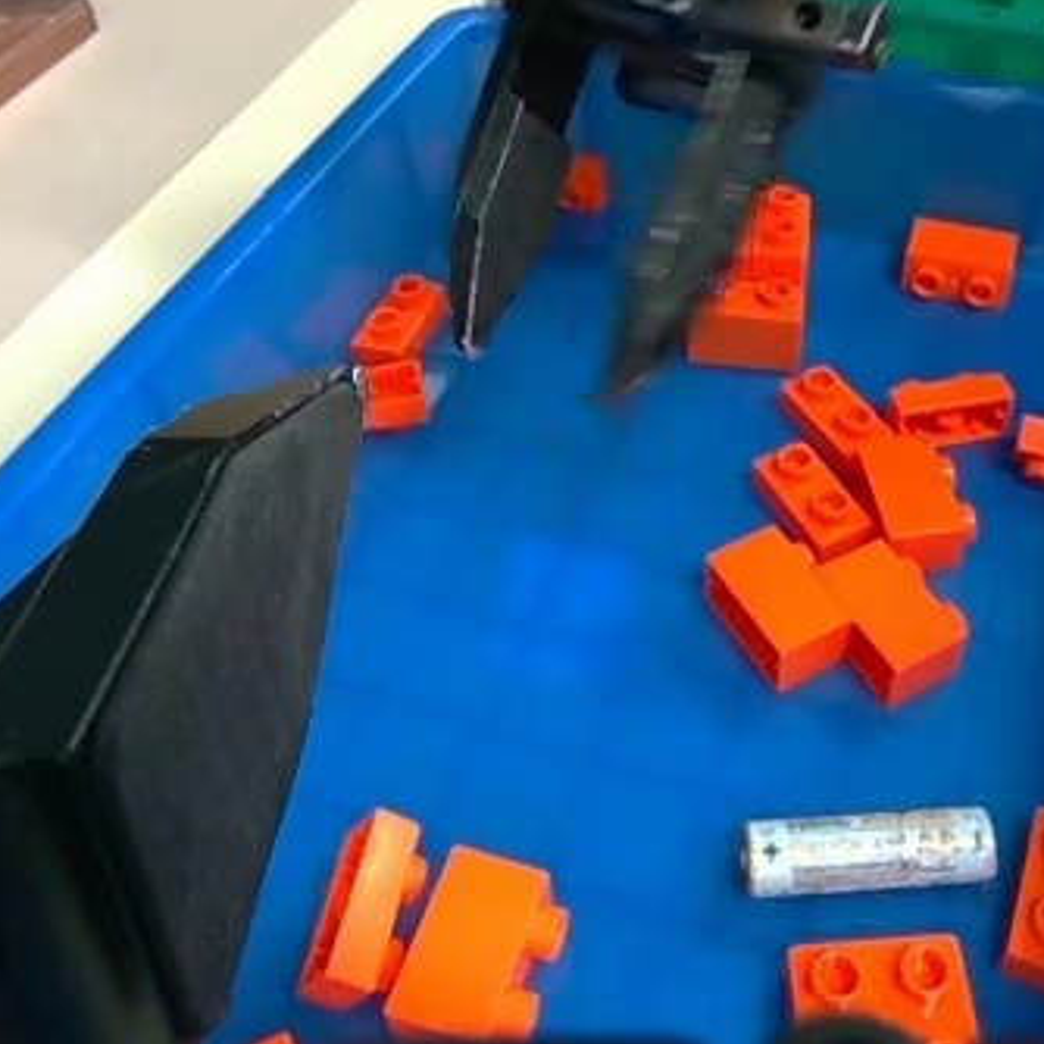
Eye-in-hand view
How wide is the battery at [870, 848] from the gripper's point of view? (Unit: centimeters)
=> 1.4 centimeters
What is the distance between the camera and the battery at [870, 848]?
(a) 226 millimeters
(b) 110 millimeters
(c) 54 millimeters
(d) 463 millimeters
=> (a) 226 millimeters
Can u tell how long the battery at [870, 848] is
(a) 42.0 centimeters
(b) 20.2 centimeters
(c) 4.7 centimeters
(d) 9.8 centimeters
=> (c) 4.7 centimeters
